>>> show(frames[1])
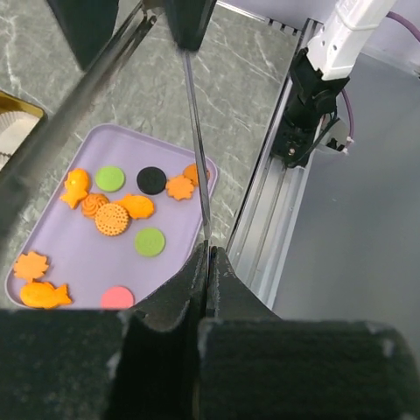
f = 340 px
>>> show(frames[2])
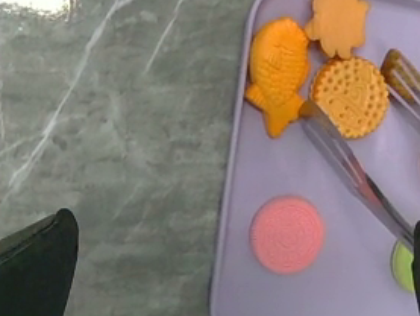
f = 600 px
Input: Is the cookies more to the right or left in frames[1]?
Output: left
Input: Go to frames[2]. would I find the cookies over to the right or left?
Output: right
